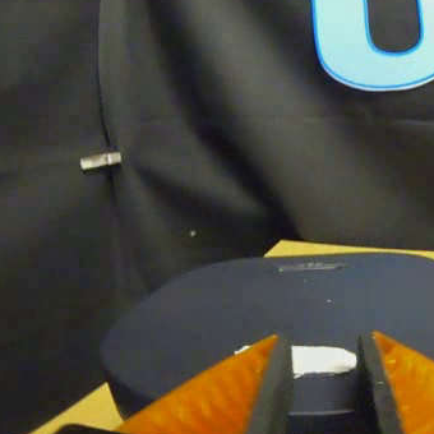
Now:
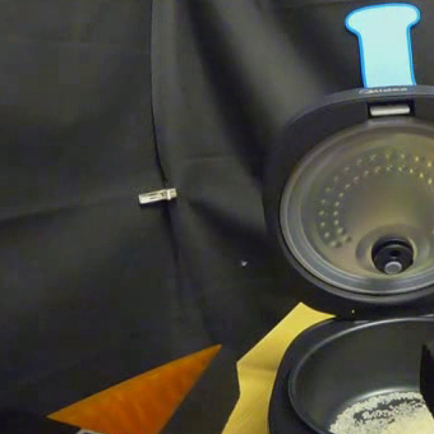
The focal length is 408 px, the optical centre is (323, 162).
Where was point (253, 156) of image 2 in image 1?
[200, 118]
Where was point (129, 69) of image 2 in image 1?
[76, 31]
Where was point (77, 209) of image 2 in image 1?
[17, 175]
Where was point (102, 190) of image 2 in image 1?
[43, 155]
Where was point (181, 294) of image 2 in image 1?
[128, 266]
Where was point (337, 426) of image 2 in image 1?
hidden
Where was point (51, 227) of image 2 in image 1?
out of view
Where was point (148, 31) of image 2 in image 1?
out of view
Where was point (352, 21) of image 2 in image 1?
out of view
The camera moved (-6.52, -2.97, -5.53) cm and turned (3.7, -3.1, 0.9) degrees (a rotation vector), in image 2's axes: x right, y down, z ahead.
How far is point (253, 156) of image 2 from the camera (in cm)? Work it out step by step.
In image 1: (200, 118)
Lens distortion: too large to triangulate
Depth by eye ≈ 96.7 cm
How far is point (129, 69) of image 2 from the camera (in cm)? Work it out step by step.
In image 1: (76, 31)
Lens distortion: too large to triangulate
Depth by eye ≈ 87.9 cm
